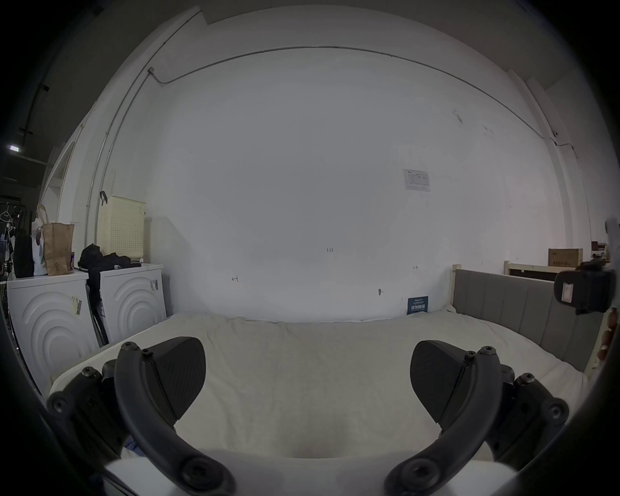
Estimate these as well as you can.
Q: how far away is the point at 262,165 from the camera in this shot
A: 1.189 meters
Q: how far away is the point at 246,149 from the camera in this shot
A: 1.193 meters
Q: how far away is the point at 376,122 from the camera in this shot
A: 1.165 meters
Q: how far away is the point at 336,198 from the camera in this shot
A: 1.174 meters
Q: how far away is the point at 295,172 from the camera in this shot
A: 1.183 meters
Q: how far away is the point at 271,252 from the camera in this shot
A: 1.183 meters
